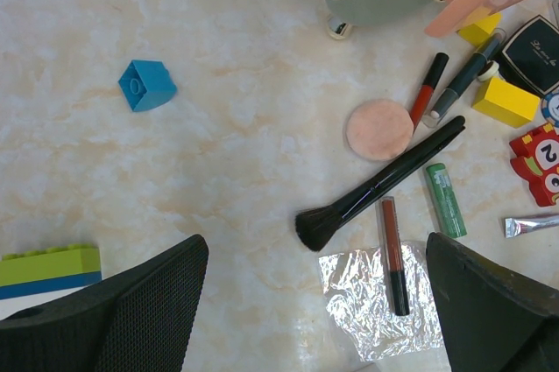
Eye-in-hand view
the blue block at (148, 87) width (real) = 4 cm
